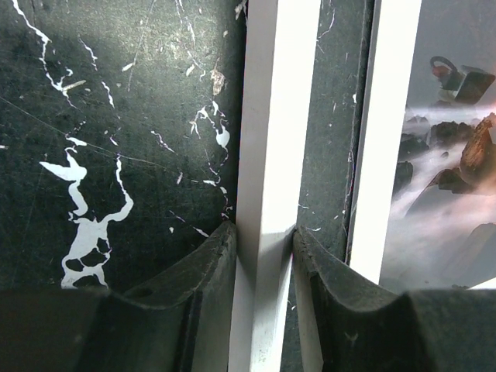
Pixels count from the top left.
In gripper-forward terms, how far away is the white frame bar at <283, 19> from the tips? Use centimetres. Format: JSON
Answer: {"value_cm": 3.8}
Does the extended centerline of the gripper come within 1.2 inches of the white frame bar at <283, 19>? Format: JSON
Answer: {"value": false}
